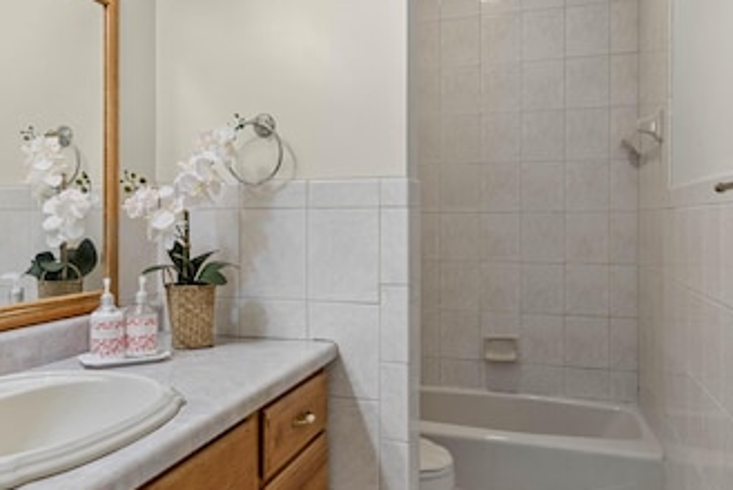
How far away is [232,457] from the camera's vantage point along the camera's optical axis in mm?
1112

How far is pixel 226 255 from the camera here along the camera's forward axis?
1.70m

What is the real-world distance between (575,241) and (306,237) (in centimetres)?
179

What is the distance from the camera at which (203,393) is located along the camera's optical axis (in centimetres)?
114

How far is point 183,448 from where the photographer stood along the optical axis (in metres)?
0.93

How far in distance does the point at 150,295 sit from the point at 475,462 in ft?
4.86

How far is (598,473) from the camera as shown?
7.91 feet

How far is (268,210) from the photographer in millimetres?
1662

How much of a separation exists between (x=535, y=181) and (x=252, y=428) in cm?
223

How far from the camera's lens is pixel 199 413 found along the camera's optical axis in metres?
1.02

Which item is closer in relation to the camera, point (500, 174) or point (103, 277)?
point (103, 277)

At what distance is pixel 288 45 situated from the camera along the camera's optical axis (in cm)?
164

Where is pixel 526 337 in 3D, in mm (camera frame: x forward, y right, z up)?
(3107, 763, -440)

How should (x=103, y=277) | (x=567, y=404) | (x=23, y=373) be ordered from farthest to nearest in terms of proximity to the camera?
(x=567, y=404) → (x=103, y=277) → (x=23, y=373)

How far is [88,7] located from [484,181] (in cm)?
209

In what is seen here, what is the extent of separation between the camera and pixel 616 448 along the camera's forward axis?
244cm

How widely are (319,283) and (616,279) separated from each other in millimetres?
1849

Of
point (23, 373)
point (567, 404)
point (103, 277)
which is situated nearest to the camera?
point (23, 373)

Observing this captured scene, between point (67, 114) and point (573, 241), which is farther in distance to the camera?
point (573, 241)

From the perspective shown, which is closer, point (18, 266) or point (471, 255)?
point (18, 266)

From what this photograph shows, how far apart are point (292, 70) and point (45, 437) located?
106 centimetres

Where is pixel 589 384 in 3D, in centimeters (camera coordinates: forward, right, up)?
(302, 102, -64)

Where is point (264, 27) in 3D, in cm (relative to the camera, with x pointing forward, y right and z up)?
(166, -29, 60)
